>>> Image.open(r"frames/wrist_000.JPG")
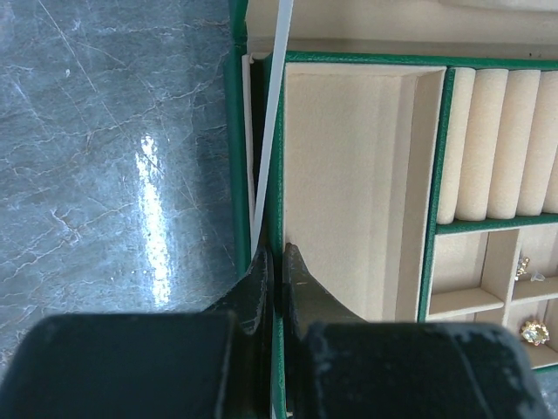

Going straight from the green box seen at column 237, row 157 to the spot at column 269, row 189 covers 0.066 metres.
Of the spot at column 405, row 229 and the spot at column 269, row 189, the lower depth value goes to the spot at column 269, row 189.
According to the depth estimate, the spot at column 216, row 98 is 0.190 metres from the camera.
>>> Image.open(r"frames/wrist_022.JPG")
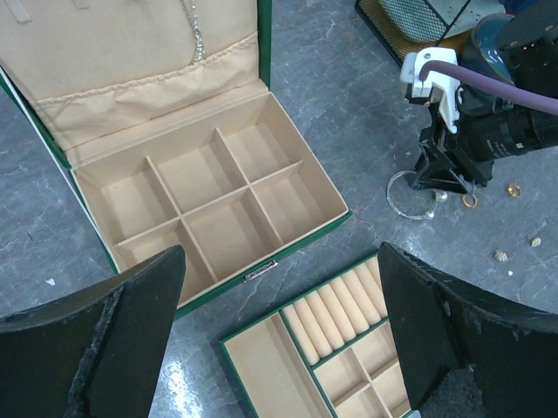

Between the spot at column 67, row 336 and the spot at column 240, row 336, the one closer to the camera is the spot at column 67, row 336.
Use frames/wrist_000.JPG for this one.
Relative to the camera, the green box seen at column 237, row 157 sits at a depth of 0.187 metres.
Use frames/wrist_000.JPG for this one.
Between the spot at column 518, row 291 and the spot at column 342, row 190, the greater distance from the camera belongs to the spot at column 518, row 291.
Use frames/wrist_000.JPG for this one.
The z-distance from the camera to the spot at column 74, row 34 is 0.167 metres.
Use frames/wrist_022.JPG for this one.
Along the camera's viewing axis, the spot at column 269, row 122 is 0.428 metres out.
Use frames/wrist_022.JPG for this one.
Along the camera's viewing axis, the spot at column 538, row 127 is 0.297 metres out.
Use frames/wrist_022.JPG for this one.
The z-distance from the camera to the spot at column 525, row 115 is 0.299 metres.
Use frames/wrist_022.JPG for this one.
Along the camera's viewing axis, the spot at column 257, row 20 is 0.340 metres out.
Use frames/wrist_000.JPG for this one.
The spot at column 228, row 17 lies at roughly 0.180 metres from the camera.
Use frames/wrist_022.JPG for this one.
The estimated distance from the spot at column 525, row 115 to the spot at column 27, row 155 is 0.505 metres.
